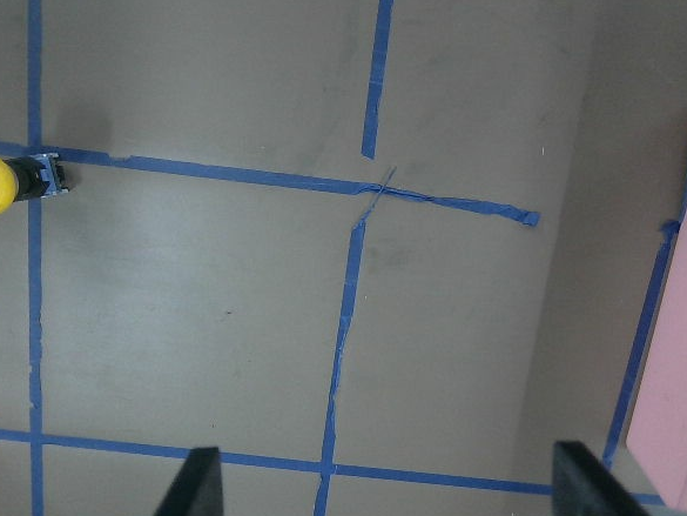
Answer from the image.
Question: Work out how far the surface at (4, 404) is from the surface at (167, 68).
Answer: about 30.2 cm

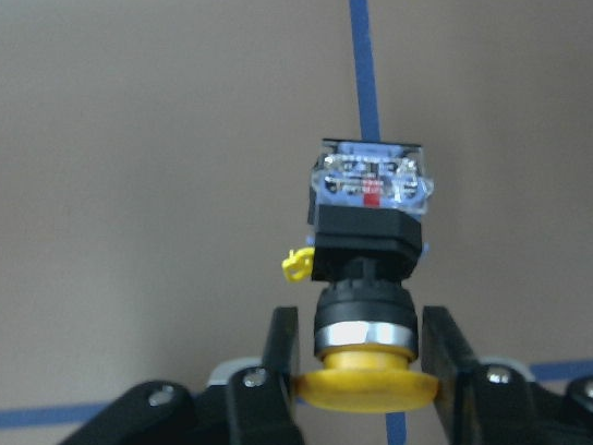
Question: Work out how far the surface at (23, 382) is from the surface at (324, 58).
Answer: about 21.9 cm

